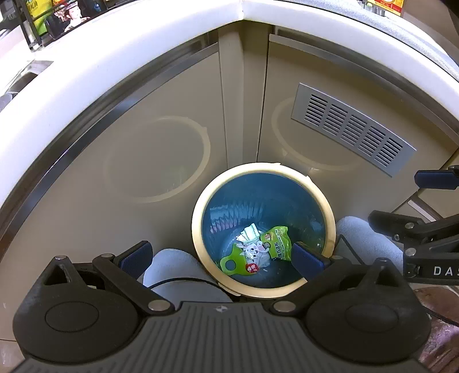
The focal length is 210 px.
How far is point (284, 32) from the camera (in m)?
0.245
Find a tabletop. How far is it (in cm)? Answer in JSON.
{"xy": [86, 75], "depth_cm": 13.1}
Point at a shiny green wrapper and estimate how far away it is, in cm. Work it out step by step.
Pixel: (275, 244)
Edges: (272, 227), (280, 259)
Apparent size = √((280 − 272)² + (259 − 227)²) = 33 px
Actual size ≈ 9.4 cm
Depth = focal length × actual size / apparent size = 210 × 9.4 / 33 = 59.8 cm
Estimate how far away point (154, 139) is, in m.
0.265
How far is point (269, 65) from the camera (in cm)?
31.3
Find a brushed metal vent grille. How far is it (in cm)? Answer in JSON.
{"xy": [353, 132], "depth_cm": 30.8}
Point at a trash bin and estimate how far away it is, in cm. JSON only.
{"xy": [264, 290], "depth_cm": 33.7}
